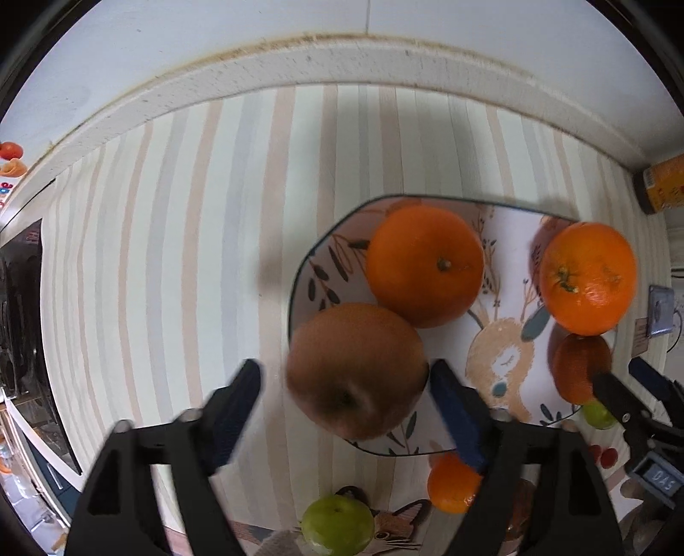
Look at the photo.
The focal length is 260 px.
- Tell me how far into the scene the point at x=322, y=421 sits, measured from the camera.
1: 0.065 m 2: 0.106 m 3: 0.024 m 4: 0.040 m
- 2: 0.106 m
- How much distance separates the camera from the point at x=390, y=323?
1: 0.111 m 2: 0.065 m 3: 0.038 m
- 1: 0.111 m
- Which is nearer to the camera, would you say: the point at x=173, y=385 or the point at x=313, y=252?
1: the point at x=173, y=385 2: the point at x=313, y=252
- 2: the point at x=313, y=252
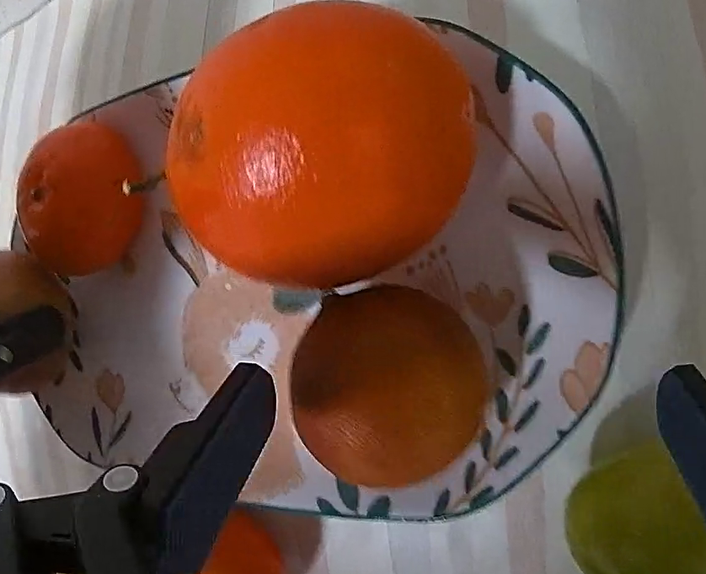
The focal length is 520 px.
- Tell me how far into the scene the point at x=167, y=269 sits, measured from the camera.
1: 0.104 m 2: 0.437 m 3: 0.214 m
- 3: 0.214 m
- How much distance separates the camera from the point at x=259, y=552?
1: 0.383 m 2: 1.848 m 3: 0.841 m 4: 0.174 m
- 4: 0.174 m
- Which is nearer to the camera, would you say: the point at x=524, y=40 or the point at x=345, y=6?
1: the point at x=524, y=40 2: the point at x=345, y=6
- 2: the point at x=345, y=6
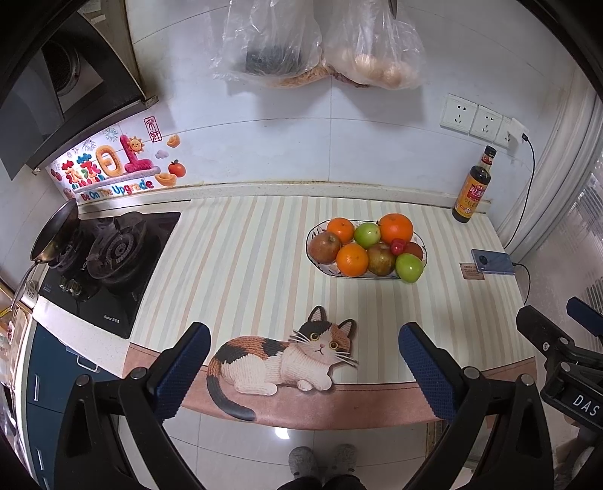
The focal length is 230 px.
- Tell me how far into the scene the point at x=247, y=274 sits, measured from the camera.
1: 0.501 m 2: 0.133 m 3: 0.972 m 4: 0.258 m
- 1: 0.501 m
- How much distance separates the camera from the point at x=339, y=369?
1: 0.377 m 2: 0.217 m 3: 1.131 m 4: 0.653 m
- 1: 0.377 m
- Which is nearer to the camera, would you say: the point at x=390, y=349 or the point at x=448, y=210?
1: the point at x=390, y=349 2: the point at x=448, y=210
- 1: the point at x=390, y=349
